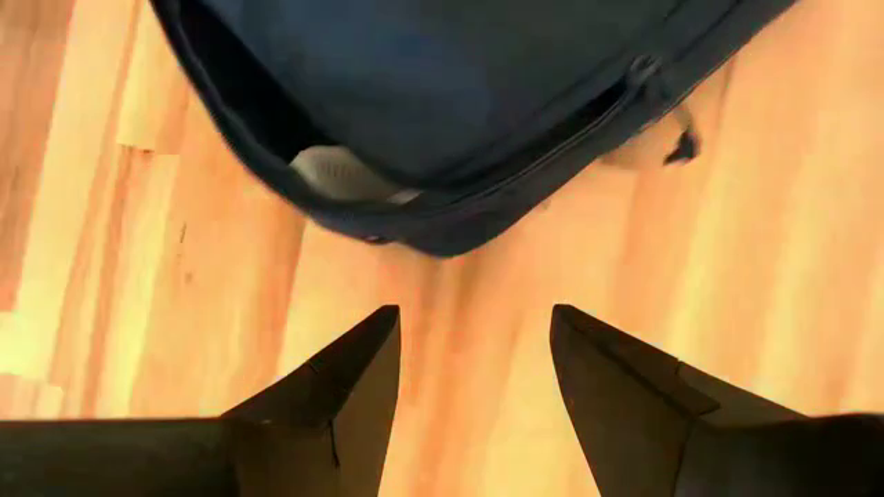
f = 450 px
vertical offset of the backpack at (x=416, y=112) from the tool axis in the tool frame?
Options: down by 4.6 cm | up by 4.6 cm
up by 4.6 cm
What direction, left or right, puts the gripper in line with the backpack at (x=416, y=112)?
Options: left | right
left
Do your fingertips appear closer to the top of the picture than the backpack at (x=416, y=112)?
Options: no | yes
no
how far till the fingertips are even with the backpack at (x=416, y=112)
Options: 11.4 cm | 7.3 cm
7.3 cm
